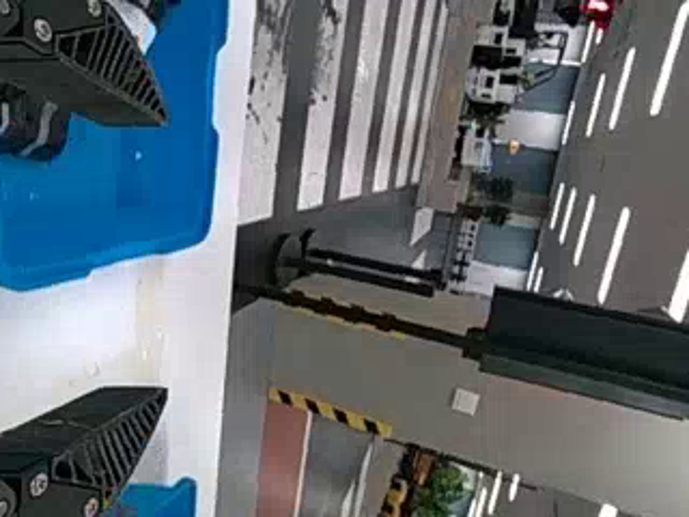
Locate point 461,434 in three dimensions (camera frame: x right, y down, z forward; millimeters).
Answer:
(631, 949, 2521)

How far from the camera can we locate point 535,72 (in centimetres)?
1025.8

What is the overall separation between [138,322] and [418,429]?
2.33m

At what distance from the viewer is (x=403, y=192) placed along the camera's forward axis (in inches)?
221.45

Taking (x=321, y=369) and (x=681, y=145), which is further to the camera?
(x=681, y=145)

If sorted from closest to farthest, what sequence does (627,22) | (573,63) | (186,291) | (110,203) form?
(110,203) → (186,291) → (627,22) → (573,63)

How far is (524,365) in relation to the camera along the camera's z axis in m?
1.71

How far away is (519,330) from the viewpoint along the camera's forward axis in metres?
1.67

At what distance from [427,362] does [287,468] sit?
1.69 m

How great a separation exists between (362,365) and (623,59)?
24.572 ft

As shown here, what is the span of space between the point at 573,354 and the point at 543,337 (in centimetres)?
11.0

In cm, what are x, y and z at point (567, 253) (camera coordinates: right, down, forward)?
(402.2, -9.6, 846.4)

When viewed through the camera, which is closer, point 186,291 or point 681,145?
point 186,291

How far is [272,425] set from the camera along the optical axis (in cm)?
305.8

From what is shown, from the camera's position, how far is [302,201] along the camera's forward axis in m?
2.82

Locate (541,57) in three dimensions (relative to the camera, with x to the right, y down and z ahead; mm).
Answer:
(4302, -4410, 10184)

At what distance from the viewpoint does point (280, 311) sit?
2.76 m

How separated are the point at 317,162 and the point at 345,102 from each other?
546 mm

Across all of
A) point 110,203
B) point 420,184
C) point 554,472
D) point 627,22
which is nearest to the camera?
point 110,203

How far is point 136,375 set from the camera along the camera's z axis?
0.55m

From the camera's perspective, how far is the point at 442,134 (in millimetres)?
6912

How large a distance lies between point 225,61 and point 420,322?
2.18m

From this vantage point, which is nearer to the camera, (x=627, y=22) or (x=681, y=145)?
(x=681, y=145)
